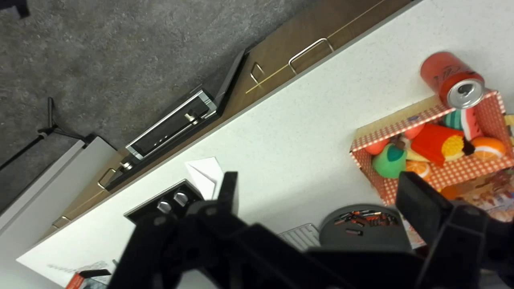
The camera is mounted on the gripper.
Operator: How long do you think the red can is? Round it. Tell me briefly.
Robot: Probably 13 centimeters.
Operator: Which object lies further away from the lens, the handle at x=322, y=39 or the red can? Answer in a sentence.
Robot: The handle is more distant.
Operator: What gripper opening do I need for the red can? Round it. Tell me briefly.
Robot: Best guess: 7 centimeters.
